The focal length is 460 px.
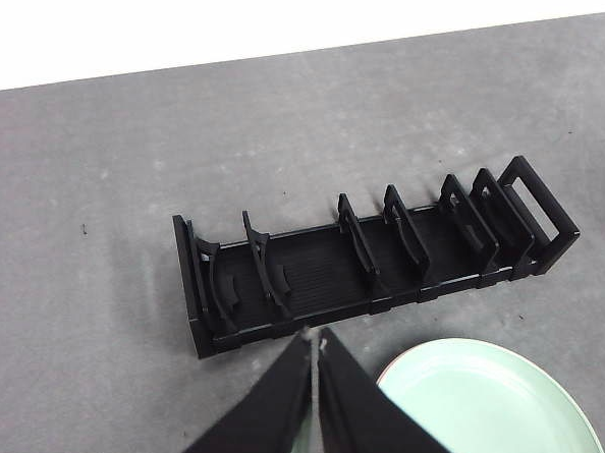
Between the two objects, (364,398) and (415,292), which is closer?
(364,398)

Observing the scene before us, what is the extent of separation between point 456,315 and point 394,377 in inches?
4.52

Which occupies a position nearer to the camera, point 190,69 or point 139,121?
point 139,121

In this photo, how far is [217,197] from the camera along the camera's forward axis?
575 mm

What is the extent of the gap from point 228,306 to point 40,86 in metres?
0.466

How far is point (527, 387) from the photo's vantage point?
0.438 metres

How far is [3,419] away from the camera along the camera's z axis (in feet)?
1.331

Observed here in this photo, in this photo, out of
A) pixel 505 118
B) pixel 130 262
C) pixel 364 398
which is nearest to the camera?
pixel 364 398

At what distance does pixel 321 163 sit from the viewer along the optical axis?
62.4cm

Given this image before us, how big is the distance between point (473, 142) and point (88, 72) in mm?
574

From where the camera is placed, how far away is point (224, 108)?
678 millimetres

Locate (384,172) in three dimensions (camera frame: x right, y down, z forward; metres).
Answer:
(0.110, -0.073, 0.620)

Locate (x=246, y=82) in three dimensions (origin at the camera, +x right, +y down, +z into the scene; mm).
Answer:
(-85, -221, 718)

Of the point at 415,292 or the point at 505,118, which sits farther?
the point at 505,118

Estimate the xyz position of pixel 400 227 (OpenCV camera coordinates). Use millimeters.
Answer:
(110, 1, 514)

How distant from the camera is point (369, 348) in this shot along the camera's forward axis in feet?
1.533

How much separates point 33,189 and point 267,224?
0.922ft

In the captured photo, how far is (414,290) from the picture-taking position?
0.483m

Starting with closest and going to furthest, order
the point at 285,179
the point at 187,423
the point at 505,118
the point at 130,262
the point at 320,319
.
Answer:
1. the point at 187,423
2. the point at 320,319
3. the point at 130,262
4. the point at 285,179
5. the point at 505,118

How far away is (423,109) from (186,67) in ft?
1.216

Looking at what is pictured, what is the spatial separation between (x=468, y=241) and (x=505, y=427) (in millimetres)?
192

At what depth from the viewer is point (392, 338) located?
0.476 m

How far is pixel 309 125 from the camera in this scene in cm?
66.8
